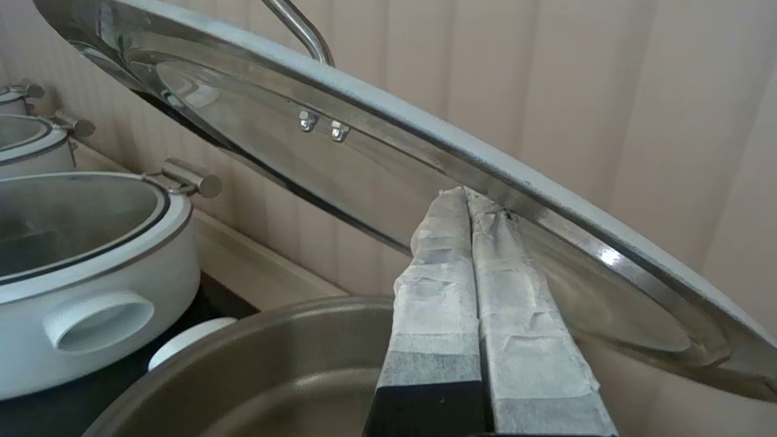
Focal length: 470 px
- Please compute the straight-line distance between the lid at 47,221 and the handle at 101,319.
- 29.7 cm
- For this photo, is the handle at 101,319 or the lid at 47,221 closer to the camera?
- the handle
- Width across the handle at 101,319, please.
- 5.0 cm
